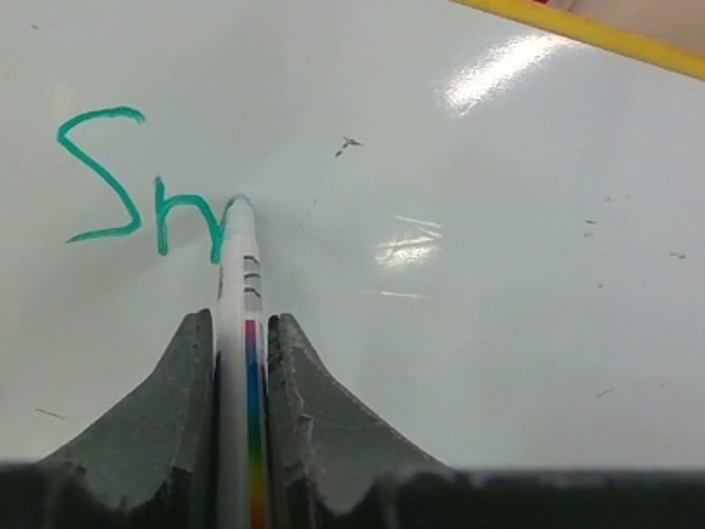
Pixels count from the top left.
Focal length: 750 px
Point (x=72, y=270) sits 218 mm from the camera.
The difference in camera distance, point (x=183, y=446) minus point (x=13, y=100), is -115 mm.
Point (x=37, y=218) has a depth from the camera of 211 mm.
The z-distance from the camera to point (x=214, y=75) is 189 mm.
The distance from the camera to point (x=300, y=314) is 214 mm.
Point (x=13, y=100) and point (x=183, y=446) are 152 mm apart.
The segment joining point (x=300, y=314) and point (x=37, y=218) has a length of 82 mm.
